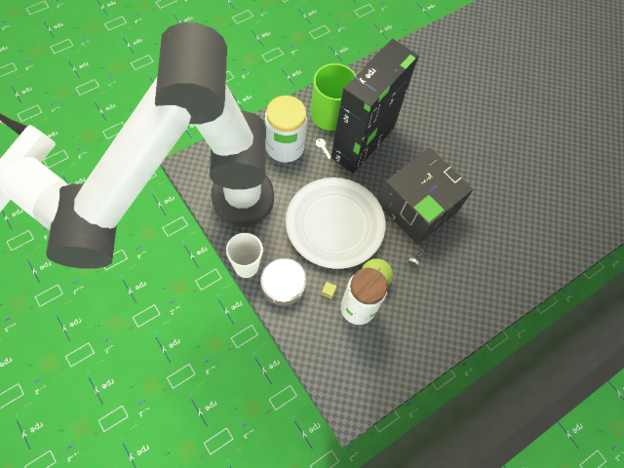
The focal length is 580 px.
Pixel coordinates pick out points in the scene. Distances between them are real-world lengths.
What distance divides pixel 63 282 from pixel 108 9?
1.234 metres

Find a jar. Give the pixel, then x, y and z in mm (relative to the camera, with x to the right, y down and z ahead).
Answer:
(286, 129), at (-49, -199, 1093)

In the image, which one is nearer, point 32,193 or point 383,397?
point 32,193

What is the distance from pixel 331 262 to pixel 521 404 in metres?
0.421

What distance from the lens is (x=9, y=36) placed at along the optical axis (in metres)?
2.388

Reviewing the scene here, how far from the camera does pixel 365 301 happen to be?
3.118 feet

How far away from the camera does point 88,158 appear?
2.187m

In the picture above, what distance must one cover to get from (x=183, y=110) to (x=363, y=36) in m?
1.891

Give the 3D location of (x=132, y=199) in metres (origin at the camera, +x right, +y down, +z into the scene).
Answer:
(-0.268, -0.051, 0.857)

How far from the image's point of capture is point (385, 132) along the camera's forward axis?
1211mm

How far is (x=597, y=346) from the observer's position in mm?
879

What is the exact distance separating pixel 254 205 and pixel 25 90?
1.637 meters

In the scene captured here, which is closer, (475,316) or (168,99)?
(168,99)

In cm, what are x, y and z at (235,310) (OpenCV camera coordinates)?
(-26.4, 26.4, 198.9)

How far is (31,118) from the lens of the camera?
2.240 m

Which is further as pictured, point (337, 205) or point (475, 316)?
point (337, 205)

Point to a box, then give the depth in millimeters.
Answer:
(372, 104), 993 millimeters

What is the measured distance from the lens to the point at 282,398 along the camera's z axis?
1.883 meters

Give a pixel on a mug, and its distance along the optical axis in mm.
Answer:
(330, 87), 1245 mm

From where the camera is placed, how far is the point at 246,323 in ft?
6.475
